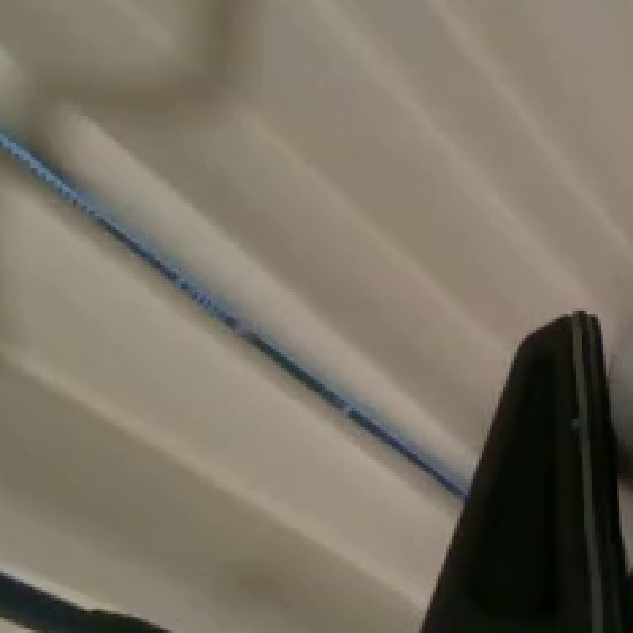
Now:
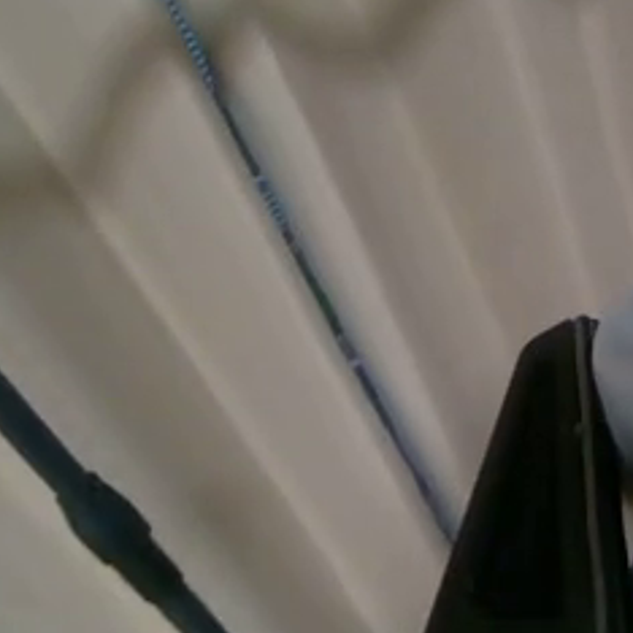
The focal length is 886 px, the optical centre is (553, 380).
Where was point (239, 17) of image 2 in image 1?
[48, 107]
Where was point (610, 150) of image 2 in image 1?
[488, 82]
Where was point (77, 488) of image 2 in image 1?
[85, 630]
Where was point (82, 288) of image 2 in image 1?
[27, 430]
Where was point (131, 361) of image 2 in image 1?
[108, 479]
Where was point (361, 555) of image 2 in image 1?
[415, 570]
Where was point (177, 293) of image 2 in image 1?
[122, 397]
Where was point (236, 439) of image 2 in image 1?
[247, 510]
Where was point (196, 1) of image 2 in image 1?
out of view
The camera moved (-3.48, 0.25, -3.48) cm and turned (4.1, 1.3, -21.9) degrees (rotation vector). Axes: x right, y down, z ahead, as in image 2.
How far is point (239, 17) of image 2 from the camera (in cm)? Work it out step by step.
Match in image 1: (48, 107)
Lens distortion: small
With the camera's turn undone = (48, 107) rotated by (-4.1, -1.3, 21.9) degrees = (160, 3)
Parallax in x = 160 - 239 = -79 px
Pixels from centre = 160 - 553 = -393 px
Depth = (focal length * move right - pixels from centre * move ahead) / parallax = (886 * (-3.48) - (-393) * (-3.48)) / (-79) = (-3083.28 - 1367.64) / (-79) = -4450.92 / (-79) = 56.3 cm
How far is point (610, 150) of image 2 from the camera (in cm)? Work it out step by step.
Match in image 1: (488, 82)
Lens distortion: small
With the camera's turn undone = (488, 82) rotated by (-4.1, -1.3, 21.9) degrees = (572, 143)
Parallax in x = 572 - 610 = -38 px
Pixels from centre = 572 - 553 = 19 px
Depth = (focal length * move right - pixels from centre * move ahead) / parallax = (886 * (-3.48) - 19 * (-3.48)) / (-38) = (-3083.28 - (-66.12)) / (-38) = -3017.16 / (-38) = 79.4 cm
